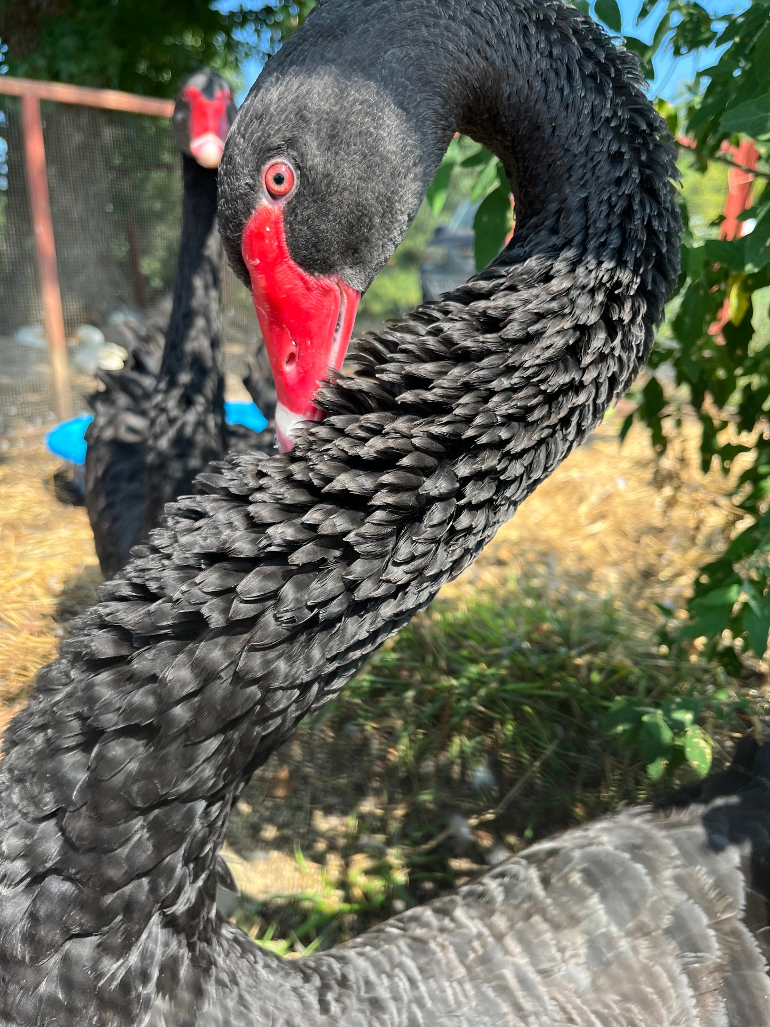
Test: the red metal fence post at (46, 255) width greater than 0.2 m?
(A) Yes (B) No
B
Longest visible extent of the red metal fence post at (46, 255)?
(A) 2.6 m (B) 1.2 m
B
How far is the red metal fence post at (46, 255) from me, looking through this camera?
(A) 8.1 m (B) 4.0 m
B
